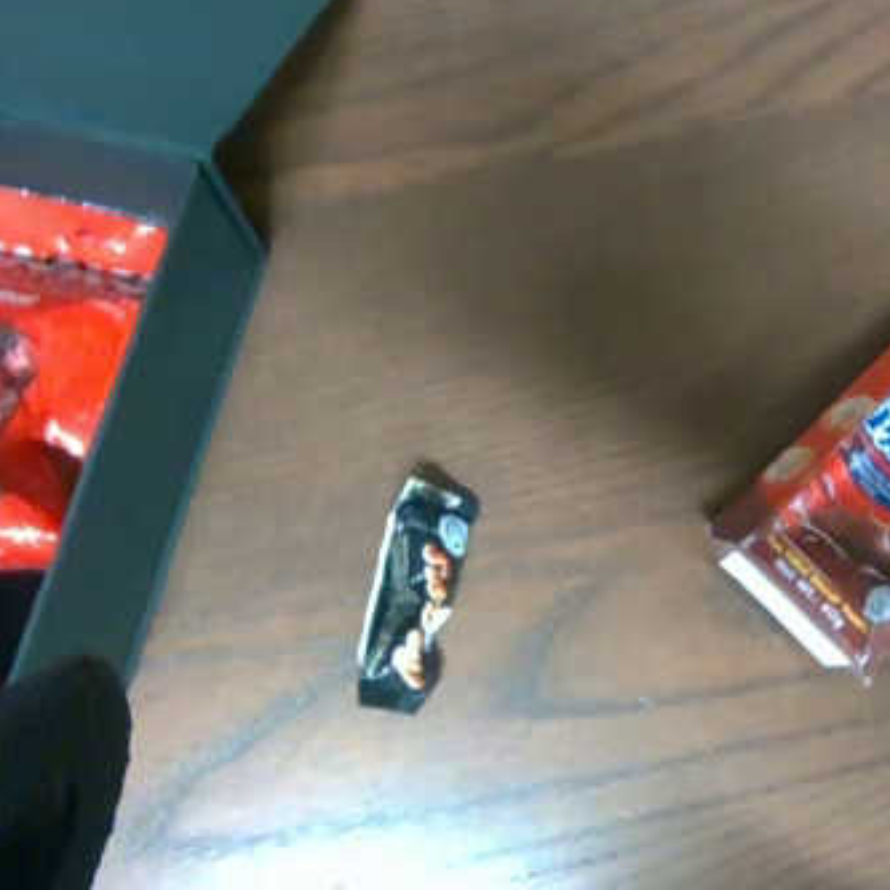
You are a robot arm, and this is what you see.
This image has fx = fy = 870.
- Given that the black box at 38,60 won't move, must the dark wrapper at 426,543 go left or right to reach it?
1) right
2) left
- 2
- To bring the black box at 38,60 over to the dark wrapper, does the robot need to move it down or up in the image?
1) up
2) down
- 2
- With a forward move of 300 mm, do the fingertips end up beyond where they'd be level with the dark wrapper?
1) Yes
2) No
- 1
